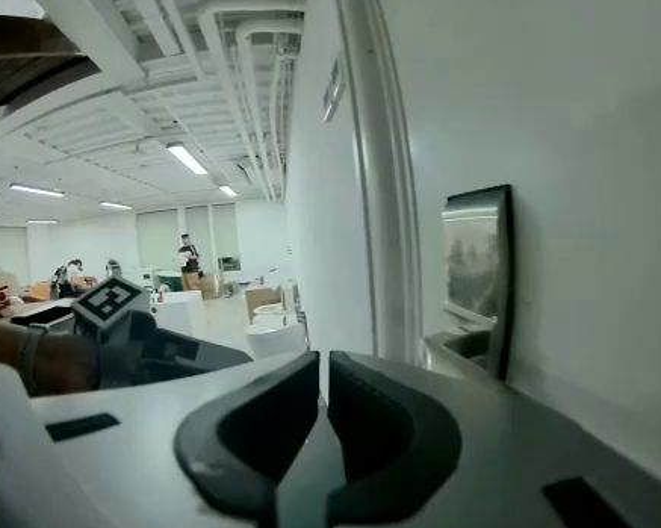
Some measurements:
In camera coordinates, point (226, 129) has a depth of 2332 mm.
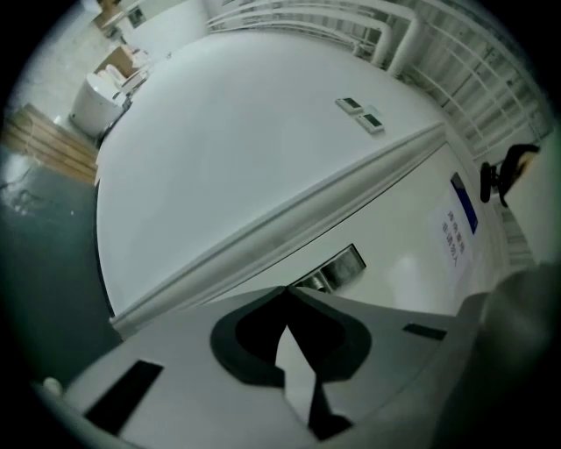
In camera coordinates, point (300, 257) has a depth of 309 mm.
